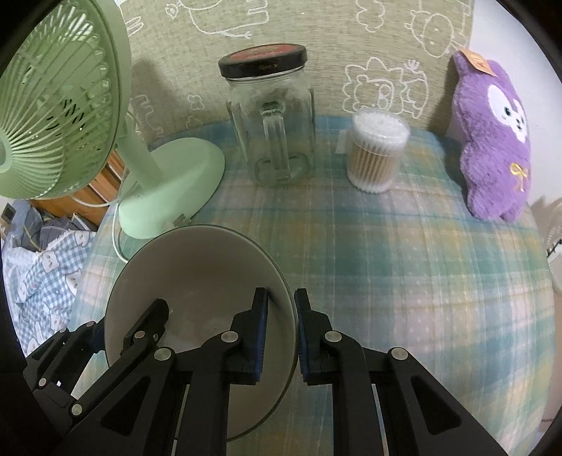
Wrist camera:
The camera sees the surface at x=108, y=151 at a depth of 11.5 centimetres.
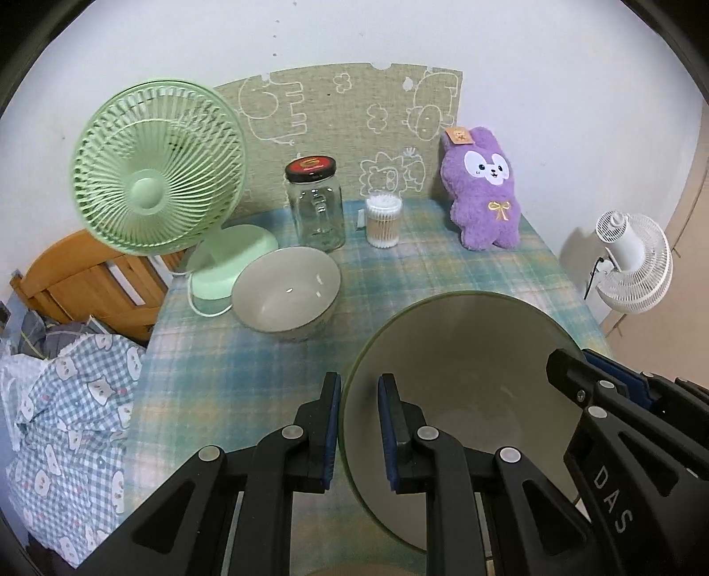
The camera sees the surface at x=372, y=170 at a depth of 44.9 centimetres.
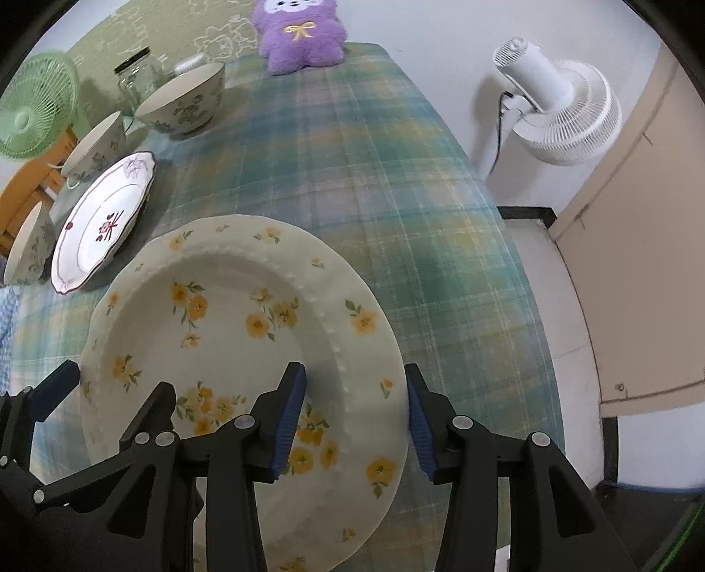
The camera sees the surface at x=246, y=193 at a depth of 19.9 centimetres.
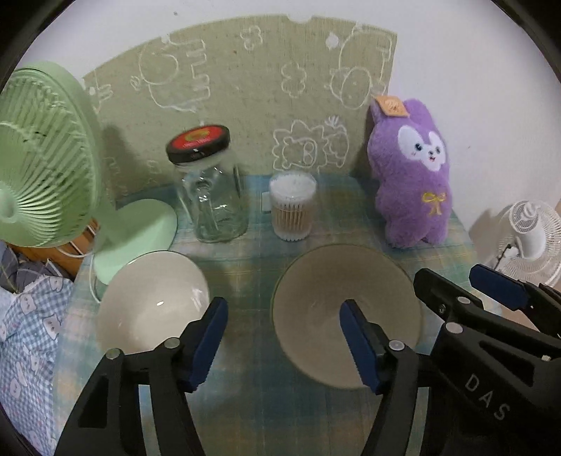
The camera sees the surface at x=295, y=288 at a depth of 17.5 centimetres.
